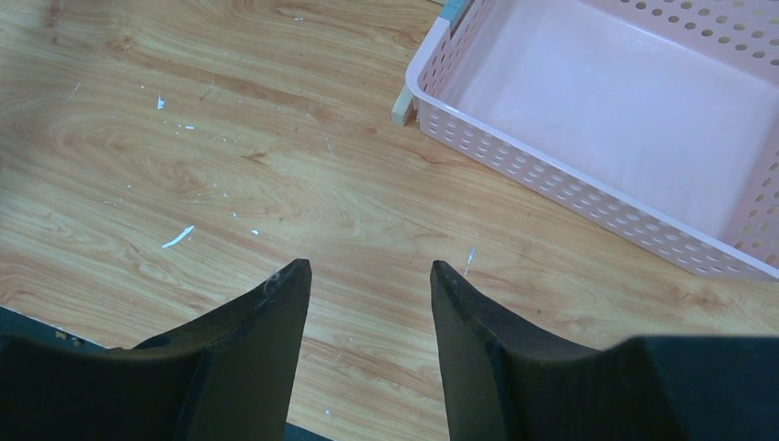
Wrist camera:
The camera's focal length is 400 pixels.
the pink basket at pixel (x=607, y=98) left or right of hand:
Right
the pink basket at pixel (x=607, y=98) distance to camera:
354 mm
